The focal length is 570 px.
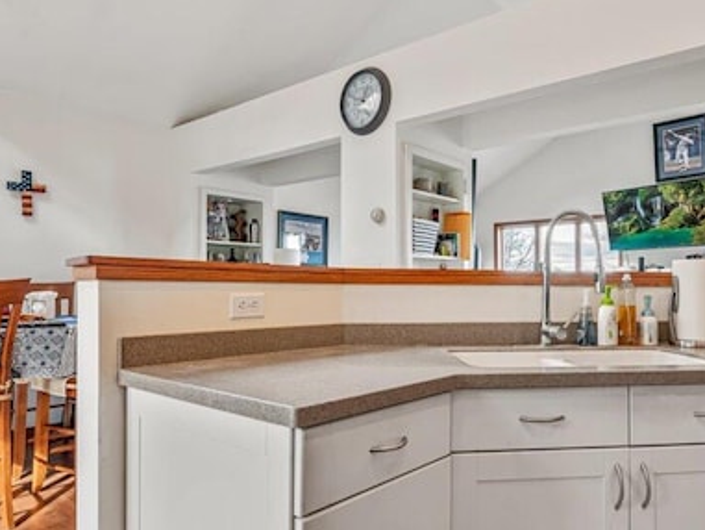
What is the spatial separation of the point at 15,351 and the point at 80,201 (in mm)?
1921

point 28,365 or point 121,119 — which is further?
point 121,119

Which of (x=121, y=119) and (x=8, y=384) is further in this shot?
(x=121, y=119)

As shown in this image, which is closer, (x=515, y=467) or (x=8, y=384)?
(x=515, y=467)

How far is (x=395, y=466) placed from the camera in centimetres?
105

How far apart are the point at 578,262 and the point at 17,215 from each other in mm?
5894

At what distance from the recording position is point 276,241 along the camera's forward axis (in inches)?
210

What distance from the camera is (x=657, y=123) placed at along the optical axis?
618 centimetres

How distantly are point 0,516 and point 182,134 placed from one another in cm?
306

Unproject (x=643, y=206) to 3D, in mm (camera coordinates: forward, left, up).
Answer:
(6226, -3338, 665)

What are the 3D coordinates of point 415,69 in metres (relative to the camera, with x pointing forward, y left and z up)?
(3.25, -0.37, 1.10)

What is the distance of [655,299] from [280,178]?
368 cm

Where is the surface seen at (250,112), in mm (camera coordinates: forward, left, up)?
(4274, 713, 1097)

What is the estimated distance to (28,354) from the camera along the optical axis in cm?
266

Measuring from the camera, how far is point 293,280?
5.70ft

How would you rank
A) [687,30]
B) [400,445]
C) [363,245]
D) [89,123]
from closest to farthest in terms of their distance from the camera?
[400,445] → [687,30] → [363,245] → [89,123]

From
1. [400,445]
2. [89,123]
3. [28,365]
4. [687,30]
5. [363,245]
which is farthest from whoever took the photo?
[89,123]

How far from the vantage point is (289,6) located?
398cm

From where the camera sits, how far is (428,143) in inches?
143

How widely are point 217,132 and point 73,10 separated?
1229 mm

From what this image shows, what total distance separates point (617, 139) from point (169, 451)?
674 centimetres

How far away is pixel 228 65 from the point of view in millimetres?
4326

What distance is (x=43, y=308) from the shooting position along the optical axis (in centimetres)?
311
